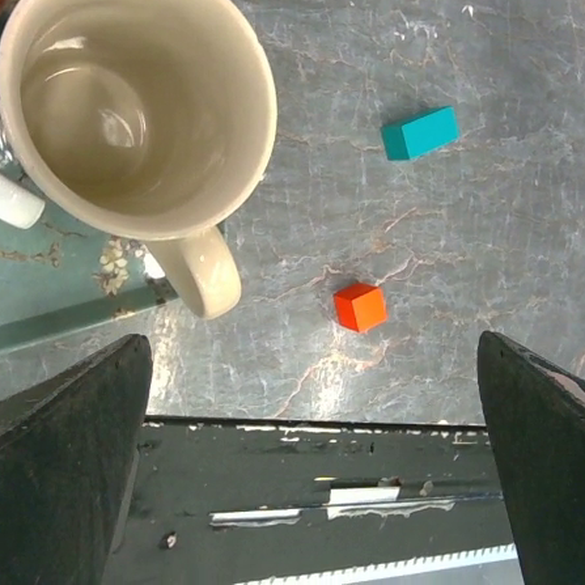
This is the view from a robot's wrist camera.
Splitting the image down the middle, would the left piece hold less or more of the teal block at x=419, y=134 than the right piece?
less
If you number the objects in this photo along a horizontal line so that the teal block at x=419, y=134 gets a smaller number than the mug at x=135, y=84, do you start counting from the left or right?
right
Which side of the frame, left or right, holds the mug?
left
